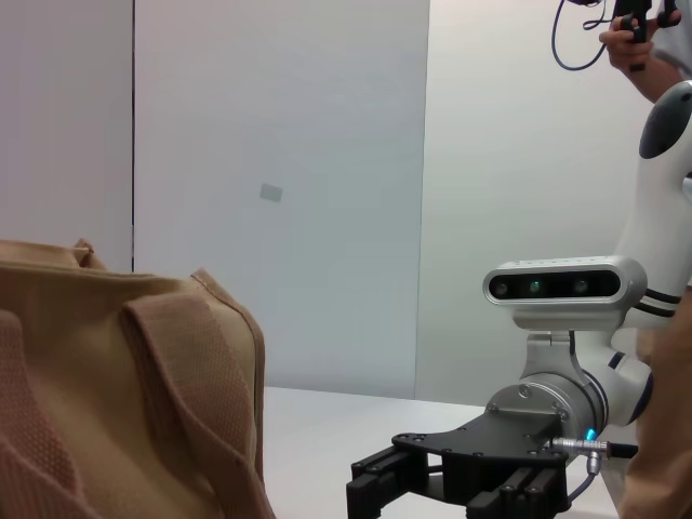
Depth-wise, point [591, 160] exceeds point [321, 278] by 878mm.
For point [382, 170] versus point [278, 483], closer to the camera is point [278, 483].
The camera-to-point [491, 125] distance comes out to 1813mm.
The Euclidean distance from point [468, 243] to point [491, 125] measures 331mm.
